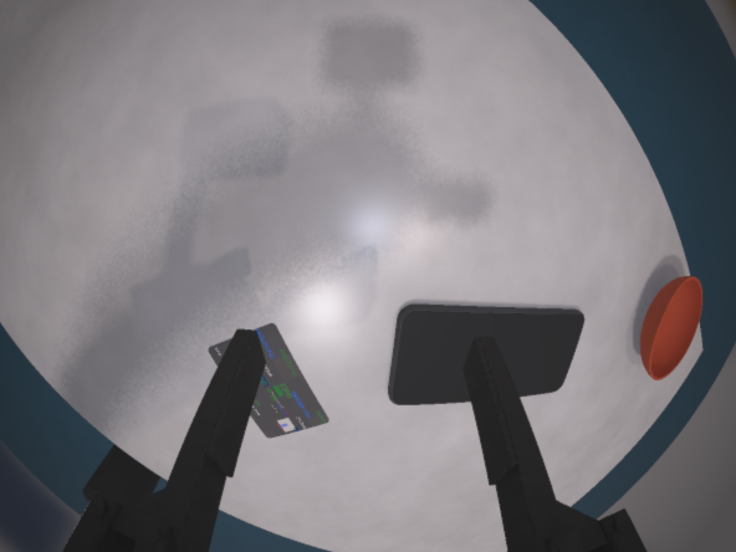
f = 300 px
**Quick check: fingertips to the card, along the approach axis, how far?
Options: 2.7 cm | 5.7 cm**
5.7 cm

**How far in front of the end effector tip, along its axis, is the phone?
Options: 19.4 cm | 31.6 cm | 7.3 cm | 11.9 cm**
7.3 cm

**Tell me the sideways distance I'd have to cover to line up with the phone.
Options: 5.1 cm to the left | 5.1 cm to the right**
5.1 cm to the right

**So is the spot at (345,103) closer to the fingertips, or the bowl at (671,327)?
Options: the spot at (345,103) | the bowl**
the spot at (345,103)

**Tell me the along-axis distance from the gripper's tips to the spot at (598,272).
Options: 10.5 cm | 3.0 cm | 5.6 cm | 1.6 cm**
10.5 cm

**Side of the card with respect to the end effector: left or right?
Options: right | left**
left

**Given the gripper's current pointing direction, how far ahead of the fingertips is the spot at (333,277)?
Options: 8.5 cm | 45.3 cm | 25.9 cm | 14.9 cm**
8.5 cm

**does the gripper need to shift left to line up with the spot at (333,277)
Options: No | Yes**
Yes

